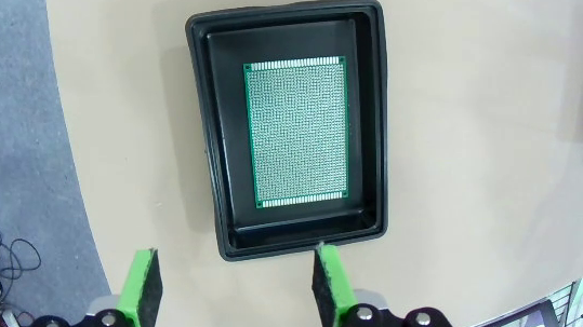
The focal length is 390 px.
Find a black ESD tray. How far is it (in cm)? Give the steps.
Pixel: (230, 38)
Edge pixels: (204, 138), (386, 114)
Size in pixels = sqrt((386 - 204)^2 + (138 - 114)^2) = 184 px
Actual size ≈ 13.3 cm
Distance = focal length * actual size / size in pixels = 390 * 13.3 / 184 = 28.2 cm
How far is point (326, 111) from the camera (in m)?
0.299
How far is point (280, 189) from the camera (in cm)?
31.7
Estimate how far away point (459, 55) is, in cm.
29.2
